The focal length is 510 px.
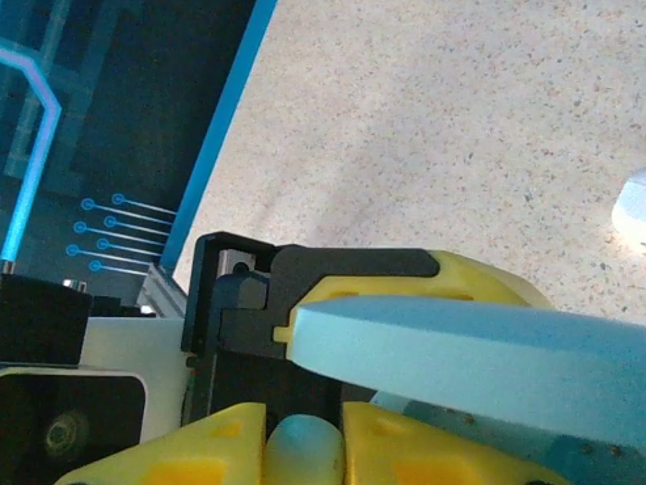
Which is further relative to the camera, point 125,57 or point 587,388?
point 125,57

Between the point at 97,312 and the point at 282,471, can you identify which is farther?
the point at 97,312

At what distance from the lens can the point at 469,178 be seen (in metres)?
0.42

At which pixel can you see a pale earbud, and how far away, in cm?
(303, 469), 8.3 cm

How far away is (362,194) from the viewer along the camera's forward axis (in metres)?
0.50

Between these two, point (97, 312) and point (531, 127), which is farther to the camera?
point (531, 127)

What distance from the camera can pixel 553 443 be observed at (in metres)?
0.08

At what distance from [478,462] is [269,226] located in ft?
1.78

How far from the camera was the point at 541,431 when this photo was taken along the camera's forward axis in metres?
0.08

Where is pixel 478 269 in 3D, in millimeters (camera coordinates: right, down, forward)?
(30, 5, 101)

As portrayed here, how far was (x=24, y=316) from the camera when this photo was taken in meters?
0.09

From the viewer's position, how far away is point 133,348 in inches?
4.98

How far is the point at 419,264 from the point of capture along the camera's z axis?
0.10 meters

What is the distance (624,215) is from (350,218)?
24.8 centimetres

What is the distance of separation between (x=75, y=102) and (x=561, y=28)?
577 mm

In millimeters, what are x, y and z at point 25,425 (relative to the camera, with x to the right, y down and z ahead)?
(-49, 30, 82)

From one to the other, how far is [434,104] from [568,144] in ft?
0.43

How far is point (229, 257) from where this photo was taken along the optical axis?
146 millimetres
